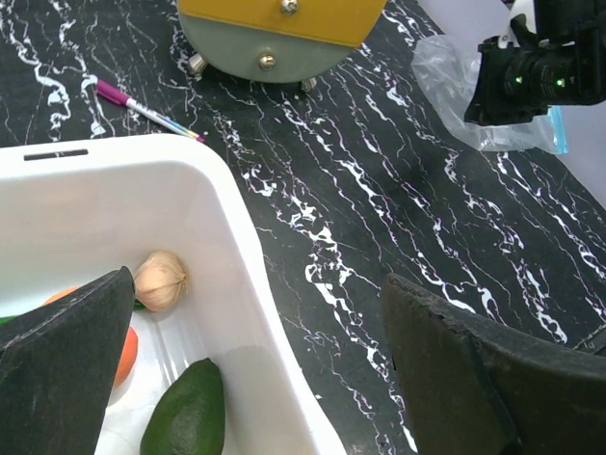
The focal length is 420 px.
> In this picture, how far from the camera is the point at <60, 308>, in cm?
roughly 9.9 centimeters
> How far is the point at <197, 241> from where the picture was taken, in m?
roughly 0.319 meters
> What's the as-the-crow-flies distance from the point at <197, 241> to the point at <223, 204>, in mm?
roughly 60 millimeters
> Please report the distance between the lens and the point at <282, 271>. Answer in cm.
roughly 43.1 centimeters
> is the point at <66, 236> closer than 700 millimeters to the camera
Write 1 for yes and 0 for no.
1
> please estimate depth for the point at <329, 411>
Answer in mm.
roughly 377 millimeters
